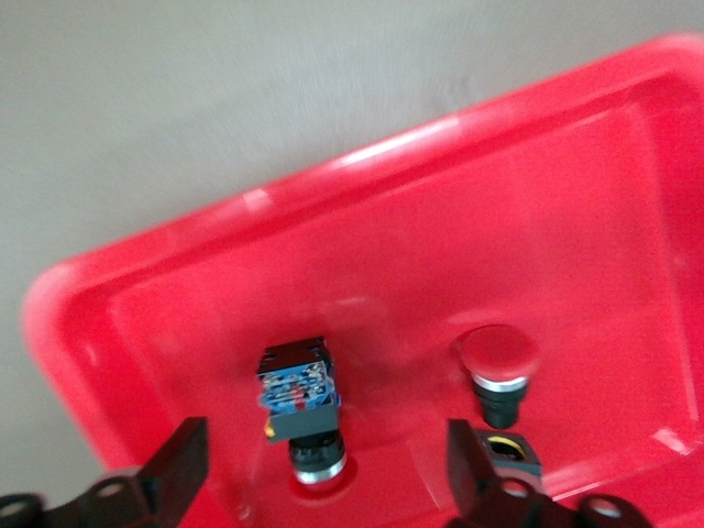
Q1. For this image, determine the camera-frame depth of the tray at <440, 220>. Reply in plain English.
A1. 21.6 cm from the camera.

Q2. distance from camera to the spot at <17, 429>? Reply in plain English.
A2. Roughly 23.7 cm.

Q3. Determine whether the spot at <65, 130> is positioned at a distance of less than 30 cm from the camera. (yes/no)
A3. Yes

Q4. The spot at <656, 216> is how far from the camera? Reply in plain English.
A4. 22.2 cm, roughly.

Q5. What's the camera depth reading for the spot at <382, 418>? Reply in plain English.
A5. The depth is 24.6 cm.

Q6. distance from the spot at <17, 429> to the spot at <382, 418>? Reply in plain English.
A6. Roughly 20.5 cm.

